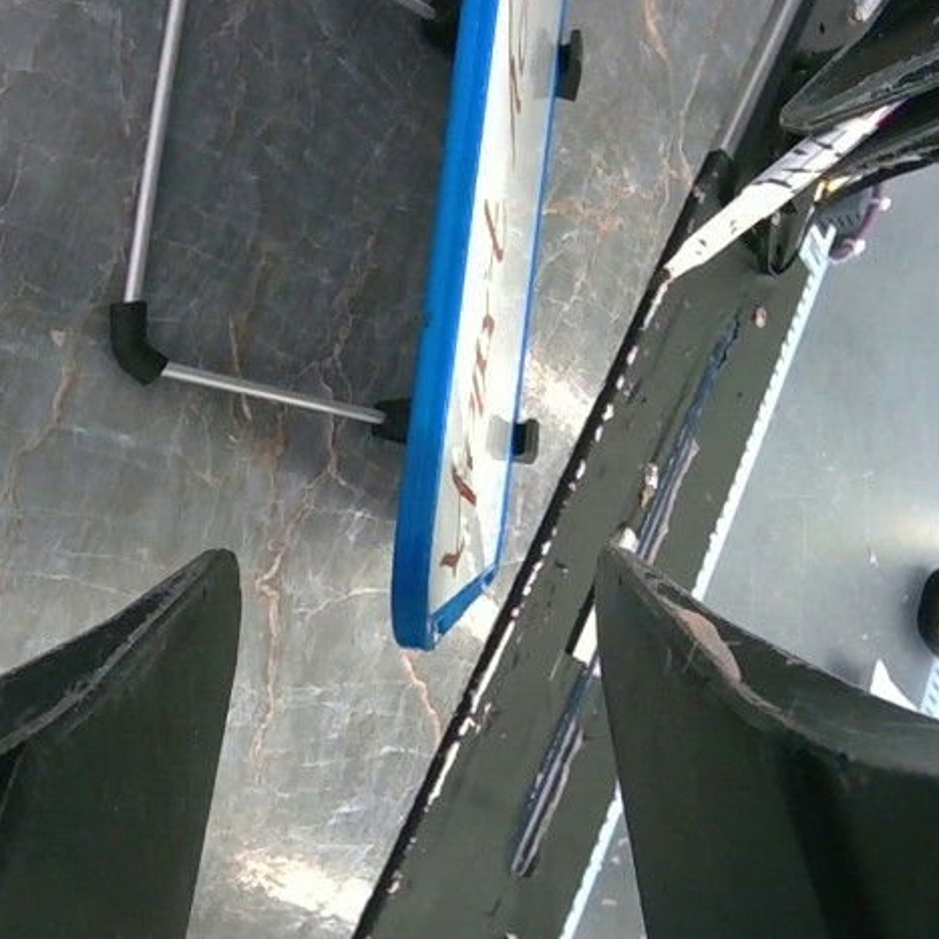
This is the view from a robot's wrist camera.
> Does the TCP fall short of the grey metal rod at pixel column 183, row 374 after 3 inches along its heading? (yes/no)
Yes
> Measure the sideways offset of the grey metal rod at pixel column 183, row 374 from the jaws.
2.9 inches left
